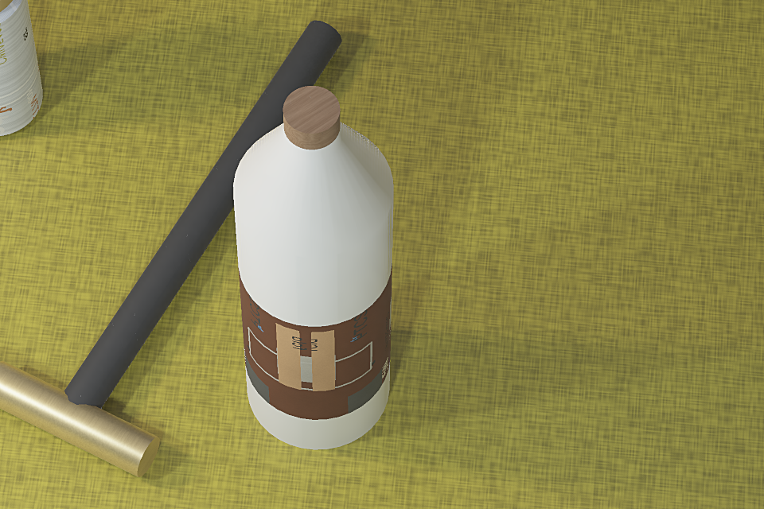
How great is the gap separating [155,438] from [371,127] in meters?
0.271

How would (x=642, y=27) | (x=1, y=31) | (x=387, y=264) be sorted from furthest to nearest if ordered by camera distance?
(x=642, y=27) > (x=1, y=31) > (x=387, y=264)

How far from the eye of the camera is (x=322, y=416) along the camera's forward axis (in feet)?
5.689

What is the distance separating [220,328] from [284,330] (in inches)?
6.75

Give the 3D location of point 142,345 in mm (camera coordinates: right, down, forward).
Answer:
(-148, 56, 1794)

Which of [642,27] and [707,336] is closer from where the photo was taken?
[707,336]

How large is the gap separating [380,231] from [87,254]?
315 mm

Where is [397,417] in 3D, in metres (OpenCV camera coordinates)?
(0.010, 0.100, 1.783)

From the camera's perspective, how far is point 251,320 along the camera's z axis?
5.484 ft

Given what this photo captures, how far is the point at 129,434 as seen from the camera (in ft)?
5.731

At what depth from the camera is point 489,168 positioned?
6.152 ft

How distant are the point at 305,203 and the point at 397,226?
0.995 feet

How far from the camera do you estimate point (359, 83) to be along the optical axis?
1907 mm

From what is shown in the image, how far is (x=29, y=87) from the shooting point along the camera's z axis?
1854 mm

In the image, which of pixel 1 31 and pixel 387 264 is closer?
pixel 387 264

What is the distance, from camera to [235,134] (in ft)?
6.112

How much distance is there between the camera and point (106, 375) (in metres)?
1.770
